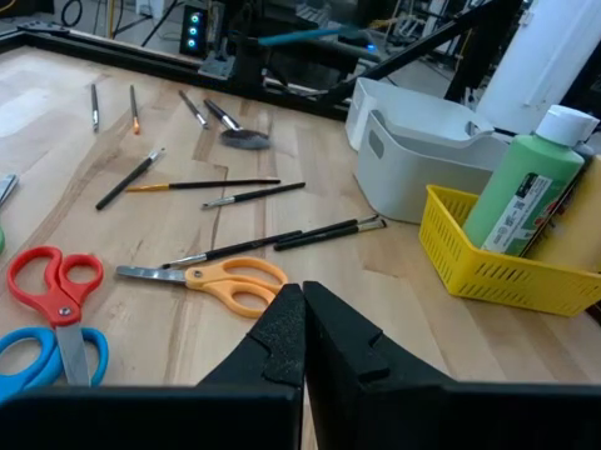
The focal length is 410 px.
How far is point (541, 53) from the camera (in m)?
1.689
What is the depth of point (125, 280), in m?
0.280
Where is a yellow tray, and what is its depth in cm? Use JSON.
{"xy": [485, 275], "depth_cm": 33.0}
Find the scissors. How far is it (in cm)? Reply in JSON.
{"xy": [209, 279], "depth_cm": 29.1}
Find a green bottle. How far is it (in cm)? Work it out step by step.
Pixel: (540, 166)
Edge pixels: (502, 160), (558, 198)
Apparent span = sqrt((558 - 502)^2 + (198 - 160)^2) = 68 px
Actual span ≈ 4.8 cm
Distance from the camera = focal length * actual span / apparent span = 410 * 4.8 / 68 = 28.9 cm
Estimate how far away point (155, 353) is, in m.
0.239
